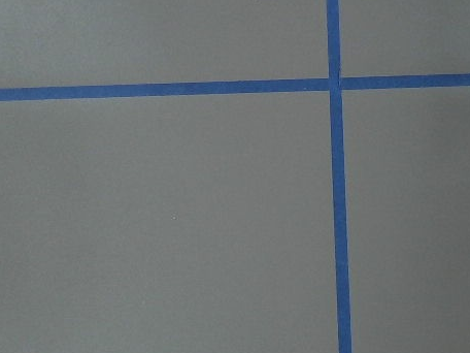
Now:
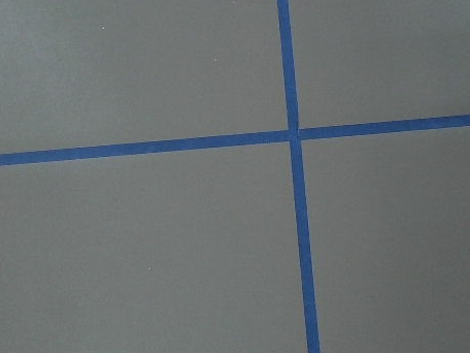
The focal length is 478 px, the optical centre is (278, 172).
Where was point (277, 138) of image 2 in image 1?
[316, 87]
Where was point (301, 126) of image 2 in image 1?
[343, 74]
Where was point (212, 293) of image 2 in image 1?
[239, 247]
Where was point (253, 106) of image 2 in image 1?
[292, 50]
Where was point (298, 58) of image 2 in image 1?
[343, 0]
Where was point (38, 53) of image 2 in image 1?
out of view
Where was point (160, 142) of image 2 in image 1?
[190, 84]
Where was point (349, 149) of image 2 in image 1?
[394, 102]
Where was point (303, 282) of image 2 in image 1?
[336, 240]
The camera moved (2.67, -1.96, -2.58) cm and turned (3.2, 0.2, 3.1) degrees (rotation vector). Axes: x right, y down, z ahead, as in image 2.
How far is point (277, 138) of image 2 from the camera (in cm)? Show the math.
In image 1: (316, 87)
Lens distortion: small
Corrected for the turn = (316, 87) rotated by (-3.2, -0.2, -3.1) degrees = (310, 112)
Disparity in x = 310 - 277 = 33 px
Pixels from centre = 310 - 278 = 32 px
Depth = (focal length · move right - pixels from centre · move ahead) / disparity = (478 · 2.67 - 32 · (-2.58)) / 33 = (1276.26 - (-82.56)) / 33 = 1358.82 / 33 = 41.2 cm
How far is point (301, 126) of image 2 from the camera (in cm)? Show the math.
In image 1: (343, 74)
Lens distortion: small
Corrected for the turn = (343, 74) rotated by (-3.2, -0.2, -3.1) degrees = (336, 98)
Disparity in x = 336 - 301 = 35 px
Pixels from centre = 336 - 278 = 58 px
Depth = (focal length · move right - pixels from centre · move ahead) / disparity = (478 · 2.67 - 58 · (-2.58)) / 35 = (1276.26 - (-149.64)) / 35 = 1425.9 / 35 = 40.7 cm
